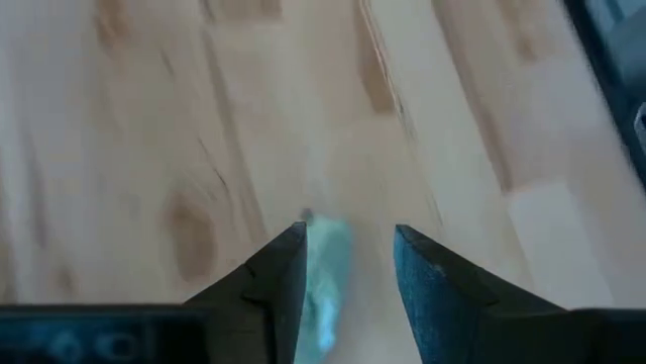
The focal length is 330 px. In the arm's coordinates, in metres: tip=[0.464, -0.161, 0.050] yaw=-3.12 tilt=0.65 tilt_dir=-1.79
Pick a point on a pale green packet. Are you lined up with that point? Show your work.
Pale green packet: at (325, 278)
Going straight down, the gripper lands at: (335, 251)
Offset right in the image ≈ -0.005 m
Offset up in the image ≈ -0.011 m
Image right, in the arm's axes = (cos(yaw), sin(yaw)) = (cos(-3.12), sin(-3.12)) = (-1.000, -0.022)
Image up, in the arm's axes = (-sin(yaw), cos(yaw)) = (0.022, -1.000)
Move = offset right × image right + offset up × image up = -0.005 × (-1.000, -0.022) + (-0.011) × (0.022, -1.000) = (0.005, 0.011) m
New position = tip + move = (0.464, -0.161) + (0.005, 0.011) = (0.469, -0.150) m
Distance to move = √(0.005² + 0.011²) = 0.012 m
Lined up (within 0.02 m)? 0.012 < 0.02, so yes
